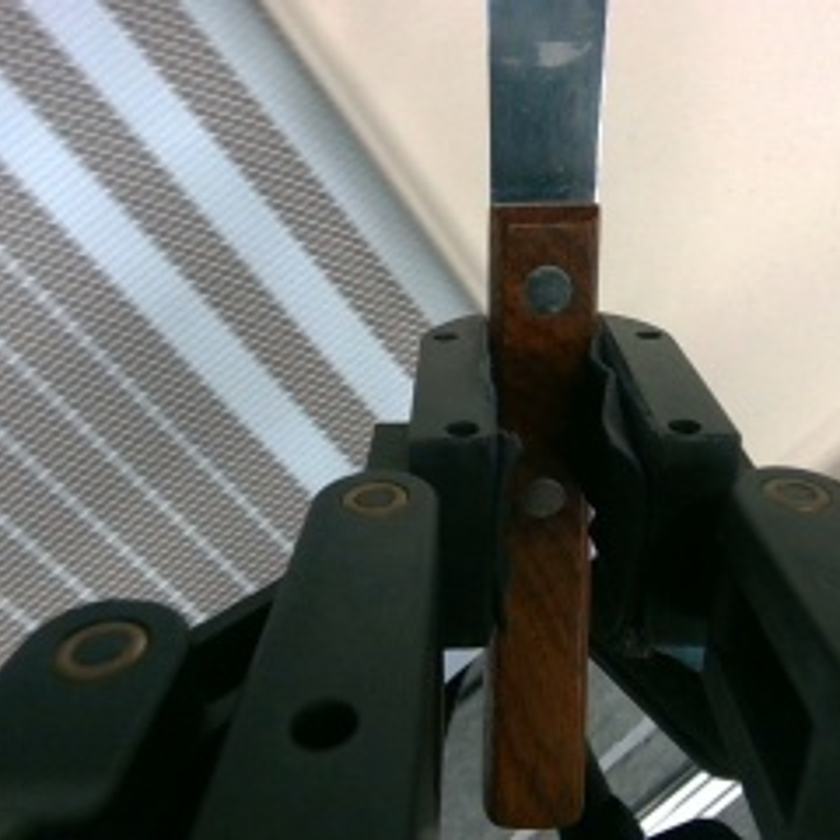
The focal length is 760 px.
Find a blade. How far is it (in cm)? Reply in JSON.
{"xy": [544, 127], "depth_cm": 9.2}
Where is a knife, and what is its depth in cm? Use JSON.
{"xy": [544, 33], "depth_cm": 8.8}
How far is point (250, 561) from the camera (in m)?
0.17
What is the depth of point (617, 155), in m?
0.16
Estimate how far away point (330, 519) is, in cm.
7.2
